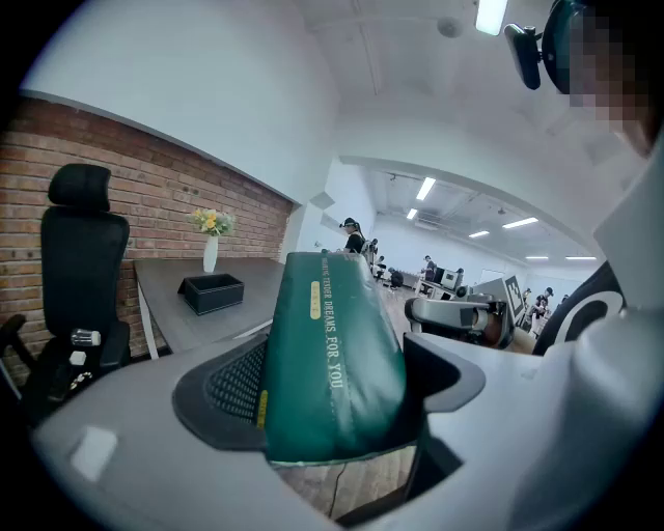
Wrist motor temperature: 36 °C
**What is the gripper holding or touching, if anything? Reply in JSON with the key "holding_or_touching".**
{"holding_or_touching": "green padded object with lettering"}

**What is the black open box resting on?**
the grey table

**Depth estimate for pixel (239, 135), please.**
29.0 inches.

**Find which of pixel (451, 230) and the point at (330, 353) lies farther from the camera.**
Pixel (451, 230).

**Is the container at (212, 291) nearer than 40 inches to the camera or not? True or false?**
True.

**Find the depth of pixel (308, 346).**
3.6 inches.

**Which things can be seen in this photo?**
There is a green padded object with lettering, a black office chair, a table with a vase of flowers and a black box, a brick wall, ceiling lights and several people.

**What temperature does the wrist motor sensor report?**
36 °C

